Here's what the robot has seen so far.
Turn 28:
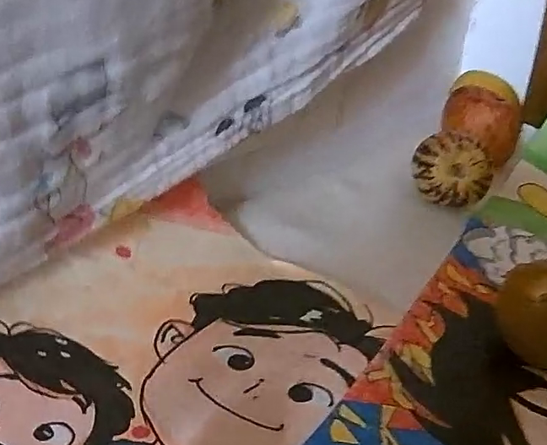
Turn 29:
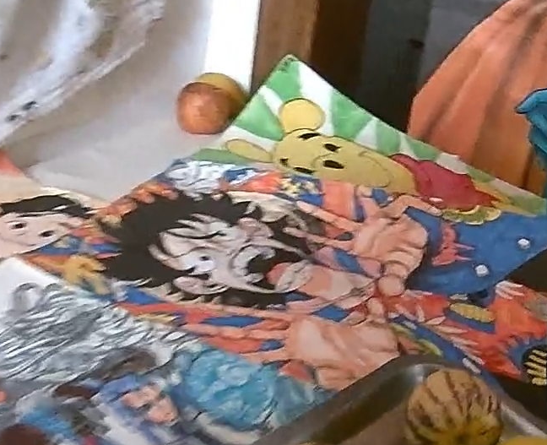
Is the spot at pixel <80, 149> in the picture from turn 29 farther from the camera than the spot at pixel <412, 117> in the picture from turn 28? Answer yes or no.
Yes
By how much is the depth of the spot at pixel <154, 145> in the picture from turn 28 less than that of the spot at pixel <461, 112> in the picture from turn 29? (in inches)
26.5 inches
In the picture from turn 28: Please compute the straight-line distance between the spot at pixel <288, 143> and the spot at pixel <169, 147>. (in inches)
Around 5.0 inches
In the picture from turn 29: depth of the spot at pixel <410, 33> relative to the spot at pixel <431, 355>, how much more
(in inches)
Around 21.4 inches
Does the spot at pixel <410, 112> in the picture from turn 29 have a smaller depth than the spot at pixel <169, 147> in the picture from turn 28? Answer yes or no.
No
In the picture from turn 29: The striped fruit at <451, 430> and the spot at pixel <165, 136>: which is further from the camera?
The spot at pixel <165, 136>
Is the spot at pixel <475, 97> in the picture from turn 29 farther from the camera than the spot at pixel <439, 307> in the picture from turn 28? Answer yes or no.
Yes
